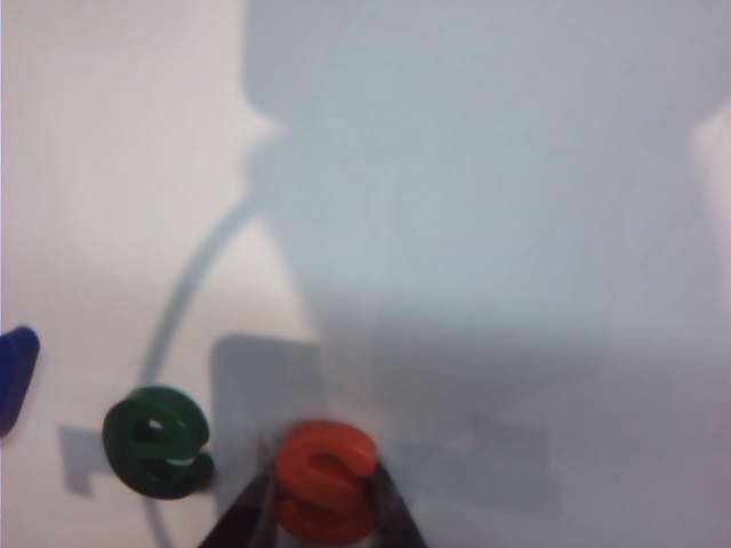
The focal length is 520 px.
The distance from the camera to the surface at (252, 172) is 9.1 cm.
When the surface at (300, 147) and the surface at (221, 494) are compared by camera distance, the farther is the surface at (221, 494).
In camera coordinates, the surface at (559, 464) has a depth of 9.3 cm.
